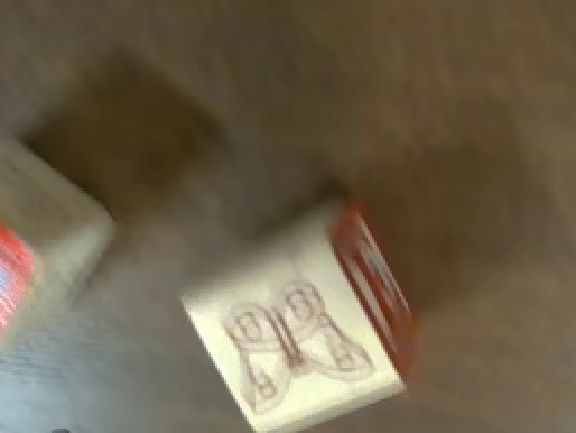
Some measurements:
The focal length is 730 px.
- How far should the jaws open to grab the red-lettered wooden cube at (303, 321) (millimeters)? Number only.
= 37
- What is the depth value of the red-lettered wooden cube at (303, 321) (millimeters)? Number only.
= 127
